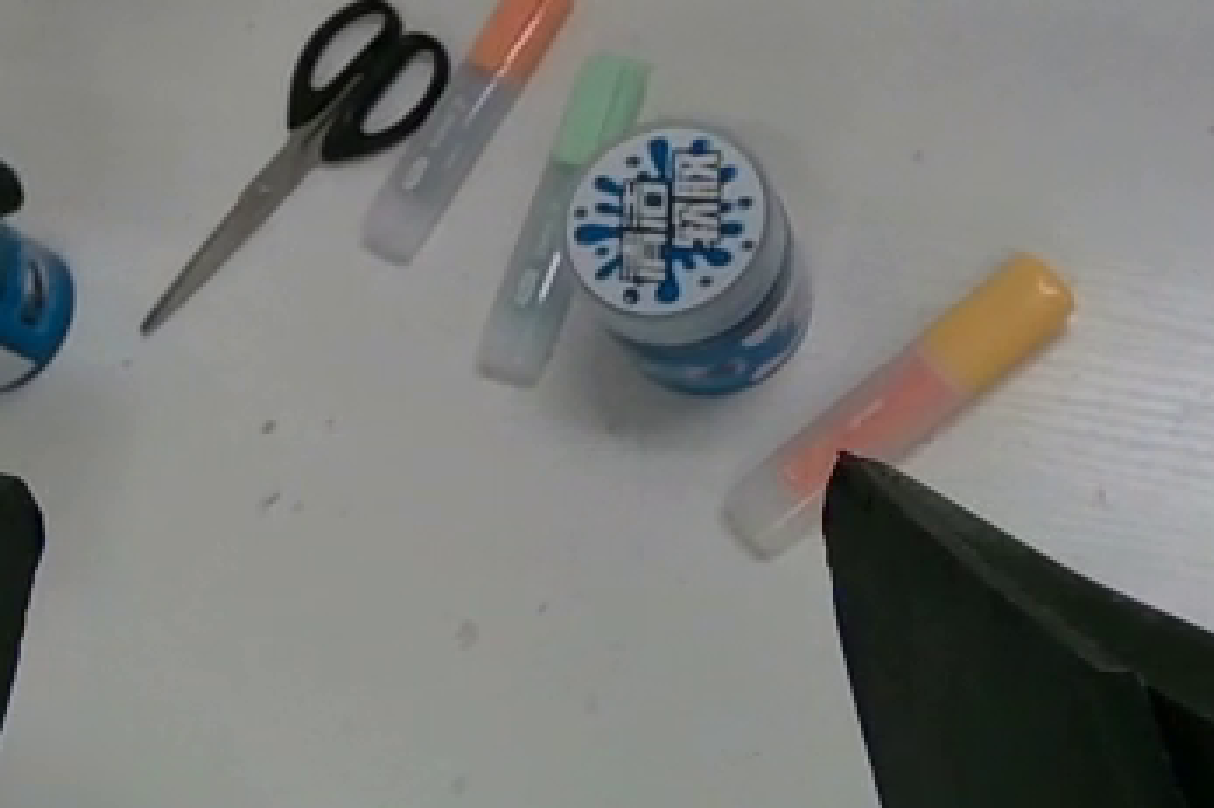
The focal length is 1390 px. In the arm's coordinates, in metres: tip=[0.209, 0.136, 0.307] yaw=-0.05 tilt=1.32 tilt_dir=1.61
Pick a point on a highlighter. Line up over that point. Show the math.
Highlighter: pixel (1016, 309)
Going straight down, the gripper lands at: (811, 771)
Offset right in the image: about 0.077 m
Offset up in the image: about 0.123 m
Image right, in the arm's axes = (cos(yaw), sin(yaw)) = (cos(-0.05), sin(-0.05)) = (0.999, -0.050)
Image up, in the arm's axes = (-sin(yaw), cos(yaw)) = (0.050, 0.999)
Move = offset right * image right + offset up * image up = 0.077 * (0.999, -0.050) + 0.123 * (0.050, 0.999) = (0.083, 0.119) m
New position = tip + move = (0.209, 0.136) + (0.083, 0.119) = (0.292, 0.255) m
Length of the move = sqrt(0.083^2 + 0.119^2) = 0.145 m
Lined up to begin with (within 0.02 m)? 0.145 >= 0.02, so no
